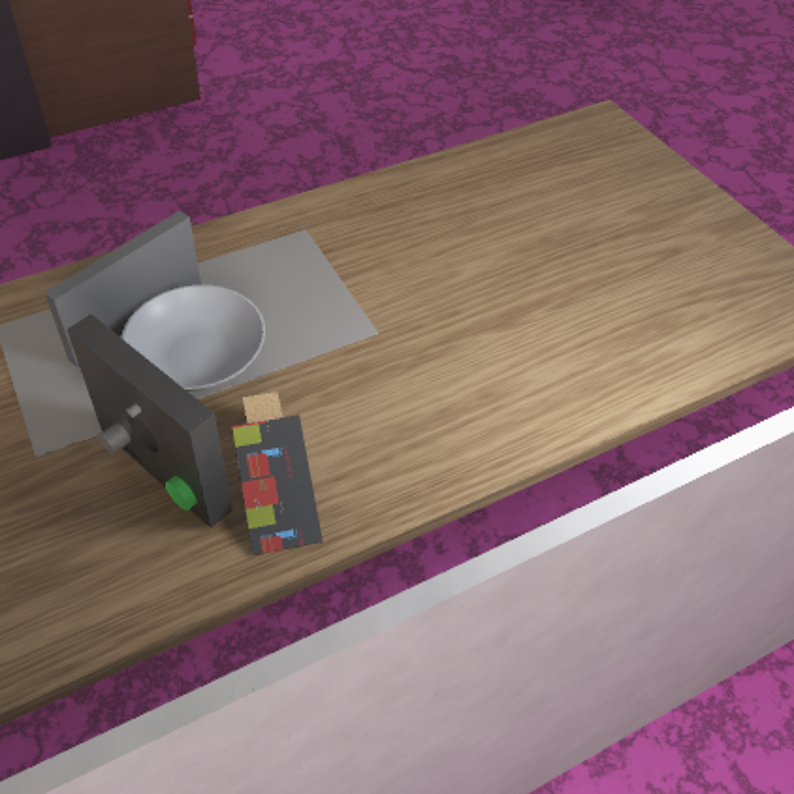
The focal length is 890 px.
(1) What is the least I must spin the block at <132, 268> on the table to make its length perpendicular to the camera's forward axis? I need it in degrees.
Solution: 49°
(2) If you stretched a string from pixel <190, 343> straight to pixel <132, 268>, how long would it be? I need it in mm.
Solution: 122 millimetres
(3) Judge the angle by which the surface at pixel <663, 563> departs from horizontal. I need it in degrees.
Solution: 90°
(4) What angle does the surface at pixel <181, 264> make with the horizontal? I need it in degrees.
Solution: 90°
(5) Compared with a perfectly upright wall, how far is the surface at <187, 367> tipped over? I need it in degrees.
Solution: 90°
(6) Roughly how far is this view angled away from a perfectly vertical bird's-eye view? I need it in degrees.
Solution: 39°
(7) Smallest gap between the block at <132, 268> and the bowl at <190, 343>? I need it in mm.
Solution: 8 millimetres
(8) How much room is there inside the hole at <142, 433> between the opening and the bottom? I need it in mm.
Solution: 6 millimetres
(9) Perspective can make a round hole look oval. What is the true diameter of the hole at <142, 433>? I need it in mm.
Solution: 52 millimetres
